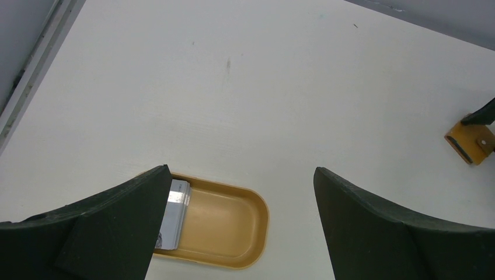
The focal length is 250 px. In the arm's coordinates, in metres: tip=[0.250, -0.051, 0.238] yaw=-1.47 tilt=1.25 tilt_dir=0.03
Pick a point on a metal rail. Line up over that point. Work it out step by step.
Metal rail: pixel (35, 58)
Going straight down, the gripper lands at: (213, 209)
Gap right in the picture: about -0.293 m
Gap up in the picture: about 0.224 m
Picture right, in the arm's axes = (cos(yaw), sin(yaw)) = (cos(-1.47), sin(-1.47)) = (0.101, -0.995)
Picture up, in the arm's axes = (-sin(yaw), cos(yaw)) = (0.995, 0.101)
Move = gap right * picture right + gap up * picture up = -0.293 * (0.101, -0.995) + 0.224 * (0.995, 0.101) = (0.193, 0.314) m
New position = tip + move = (0.250, -0.051) + (0.193, 0.314) = (0.443, 0.263) m
Length of the move = sqrt(0.193^2 + 0.314^2) = 0.369 m
Lined up before the move (within 0.02 m)? 0.369 >= 0.02, so no
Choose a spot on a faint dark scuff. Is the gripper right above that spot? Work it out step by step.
Faint dark scuff: pixel (227, 63)
Going straight down, the gripper lands at: (213, 209)
Gap right in the picture: about 0.011 m
Gap up in the picture: about 0.256 m
Picture right, in the arm's axes = (cos(yaw), sin(yaw)) = (cos(-1.47), sin(-1.47)) = (0.101, -0.995)
Picture up, in the arm's axes = (-sin(yaw), cos(yaw)) = (0.995, 0.101)
Move = gap right * picture right + gap up * picture up = 0.011 * (0.101, -0.995) + 0.256 * (0.995, 0.101) = (0.256, 0.015) m
New position = tip + move = (0.250, -0.051) + (0.256, 0.015) = (0.506, -0.036) m
Length of the move = sqrt(0.256^2 + 0.015^2) = 0.256 m
Lined up (within 0.02 m)? 0.256 >= 0.02, so no
